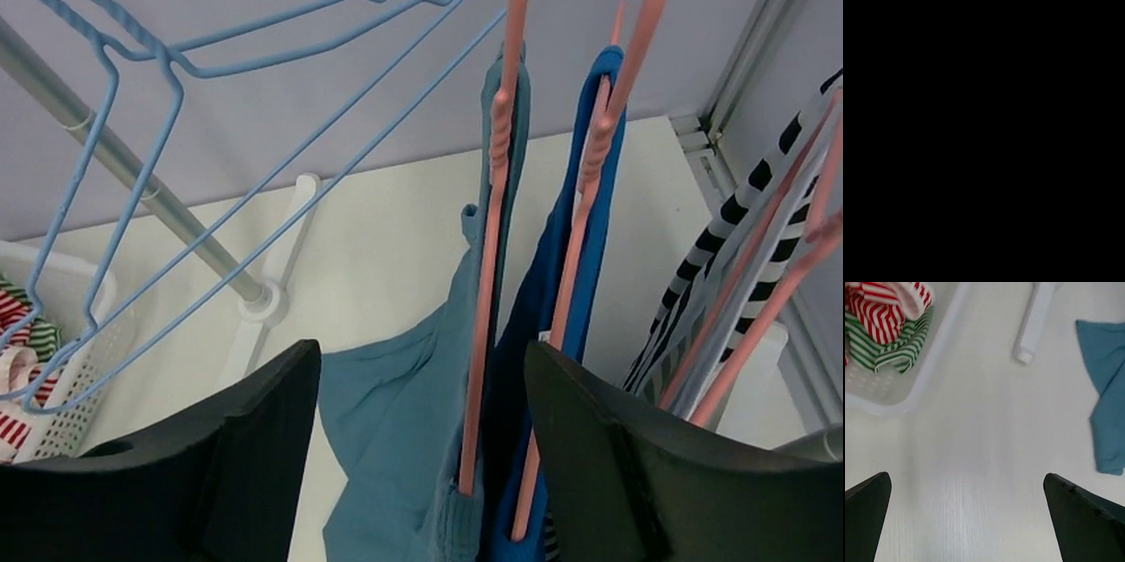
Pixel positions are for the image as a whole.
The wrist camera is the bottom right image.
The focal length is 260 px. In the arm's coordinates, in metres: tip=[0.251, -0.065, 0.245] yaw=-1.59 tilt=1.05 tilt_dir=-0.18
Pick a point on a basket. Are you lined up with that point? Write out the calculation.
Basket: at (877, 392)
Where the gripper would land if it went straight down: (925, 485)
Error right in the image ≈ -0.072 m
Error up in the image ≈ 0.127 m
Image right, in the arm's axes = (cos(yaw), sin(yaw)) = (cos(-1.59), sin(-1.59)) = (-0.019, -1.000)
Image up, in the arm's axes = (-sin(yaw), cos(yaw)) = (1.000, -0.019)
Move = error right · image right + error up · image up = -0.072 · (-0.019, -1.000) + 0.127 · (1.000, -0.019) = (0.128, 0.070) m
New position = tip + move = (0.251, -0.065) + (0.128, 0.070) = (0.379, 0.005) m
Length of the move = √(0.128² + 0.070²) = 0.146 m
Lined up (within 0.02 m)? 0.146 ≥ 0.02, so no
